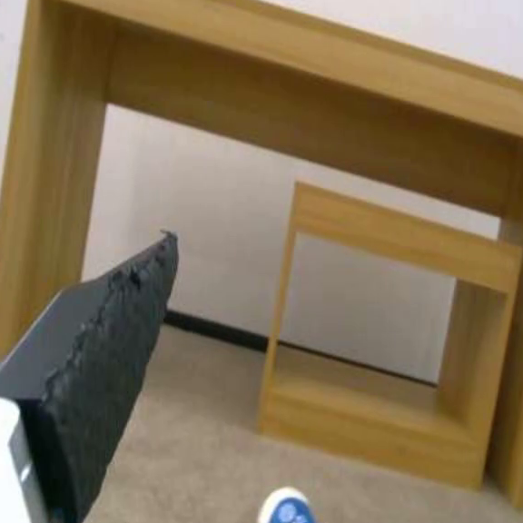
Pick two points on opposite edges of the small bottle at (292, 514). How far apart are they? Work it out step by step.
Real size: about 9.4 cm
Endpoints: (259, 514), (312, 514)
Size in pixels = 312 - 259 = 53 px
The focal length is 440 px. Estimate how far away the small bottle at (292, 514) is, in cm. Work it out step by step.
Distance from the camera = focal length * real size / size in pixels = 440 * 9.4 / 53 = 78.0 cm
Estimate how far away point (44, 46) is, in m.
1.086
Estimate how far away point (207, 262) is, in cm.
174.7
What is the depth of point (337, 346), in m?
1.759
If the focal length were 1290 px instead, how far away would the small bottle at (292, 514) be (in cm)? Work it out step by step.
Distance from the camera = focal length * real size / size in pixels = 1290 * 9.4 / 53 = 228.8 cm
